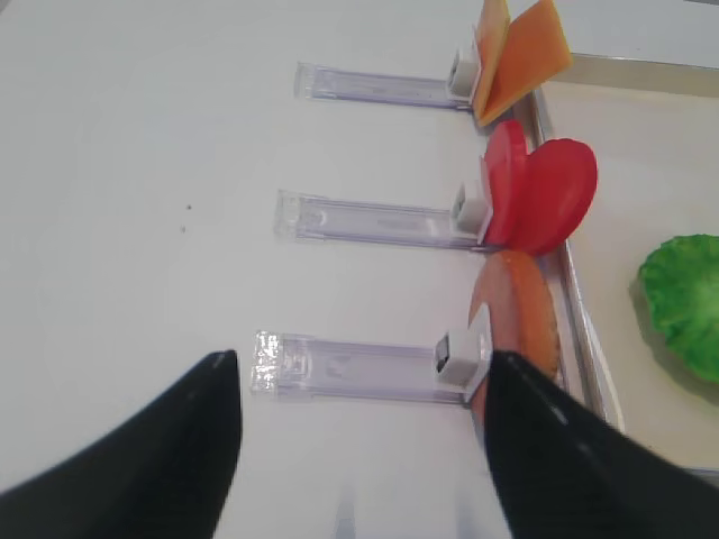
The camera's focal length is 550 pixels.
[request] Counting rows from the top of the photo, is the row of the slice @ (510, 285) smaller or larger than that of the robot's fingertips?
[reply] smaller
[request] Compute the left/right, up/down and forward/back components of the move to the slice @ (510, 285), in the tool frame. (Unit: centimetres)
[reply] right 7.1 cm, down 4.3 cm and forward 13.3 cm
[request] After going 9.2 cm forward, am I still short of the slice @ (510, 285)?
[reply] yes
